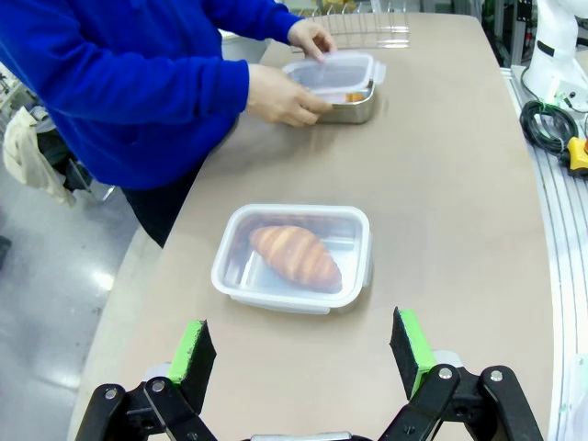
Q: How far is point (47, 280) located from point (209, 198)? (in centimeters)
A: Approximately 206.4 centimeters
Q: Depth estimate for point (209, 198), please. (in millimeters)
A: Approximately 571 millimeters
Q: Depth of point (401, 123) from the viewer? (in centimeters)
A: Approximately 55.7 centimeters
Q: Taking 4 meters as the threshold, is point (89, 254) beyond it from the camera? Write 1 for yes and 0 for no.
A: 0
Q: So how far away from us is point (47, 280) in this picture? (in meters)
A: Approximately 1.844 meters
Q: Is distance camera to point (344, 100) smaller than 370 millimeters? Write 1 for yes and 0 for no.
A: 0
